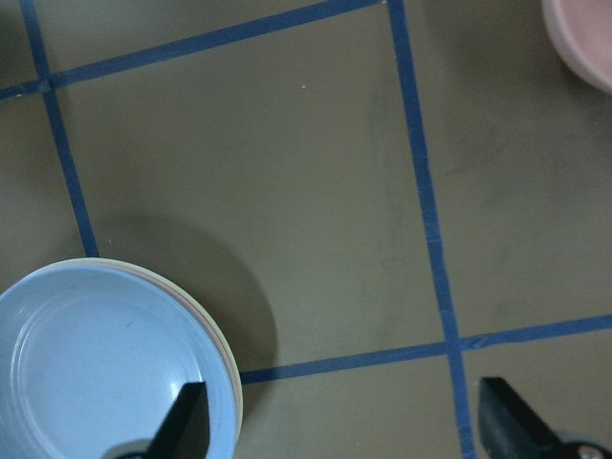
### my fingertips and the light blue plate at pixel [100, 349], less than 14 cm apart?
Nope

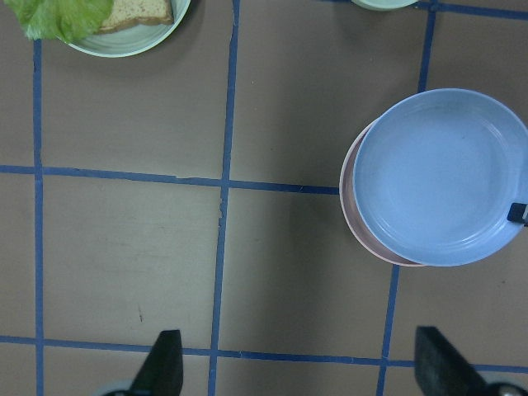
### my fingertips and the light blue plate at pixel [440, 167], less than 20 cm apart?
Nope

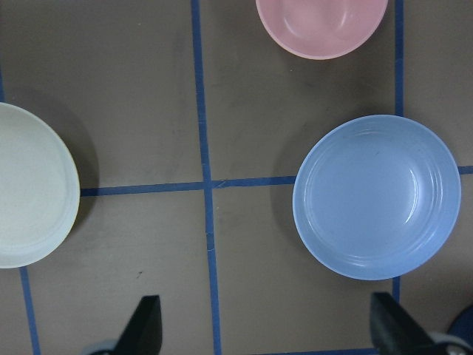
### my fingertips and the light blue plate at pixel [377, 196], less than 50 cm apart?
Yep

